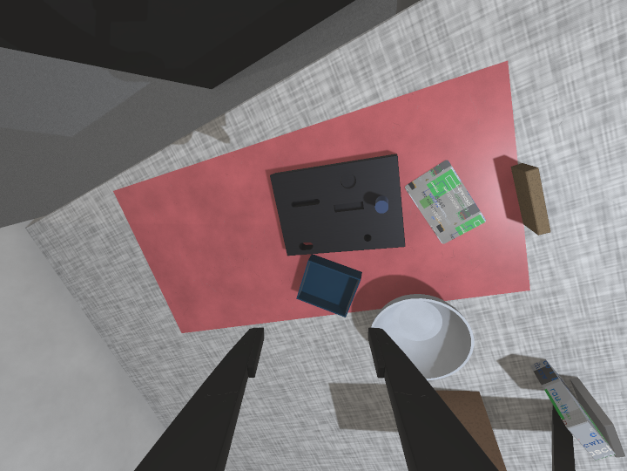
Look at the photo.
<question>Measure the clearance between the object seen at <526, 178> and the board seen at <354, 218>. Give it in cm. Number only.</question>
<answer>11.4</answer>
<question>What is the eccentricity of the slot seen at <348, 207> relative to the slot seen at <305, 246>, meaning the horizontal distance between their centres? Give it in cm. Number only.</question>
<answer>7.6</answer>
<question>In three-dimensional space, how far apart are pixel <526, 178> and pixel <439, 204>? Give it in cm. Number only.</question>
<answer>8.6</answer>
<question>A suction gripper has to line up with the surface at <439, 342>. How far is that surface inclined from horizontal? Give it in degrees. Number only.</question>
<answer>43</answer>
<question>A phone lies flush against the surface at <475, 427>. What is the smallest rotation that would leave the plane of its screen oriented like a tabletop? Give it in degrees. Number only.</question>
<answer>90</answer>
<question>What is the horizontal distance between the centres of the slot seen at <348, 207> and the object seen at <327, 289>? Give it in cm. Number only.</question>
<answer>11.6</answer>
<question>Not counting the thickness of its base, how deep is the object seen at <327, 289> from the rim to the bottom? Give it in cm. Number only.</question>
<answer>1.9</answer>
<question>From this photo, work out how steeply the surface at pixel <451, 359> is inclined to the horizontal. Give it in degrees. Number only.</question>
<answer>70</answer>
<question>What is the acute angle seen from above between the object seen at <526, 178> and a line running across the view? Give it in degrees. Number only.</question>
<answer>68</answer>
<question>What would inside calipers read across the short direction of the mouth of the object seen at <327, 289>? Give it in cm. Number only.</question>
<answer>5.9</answer>
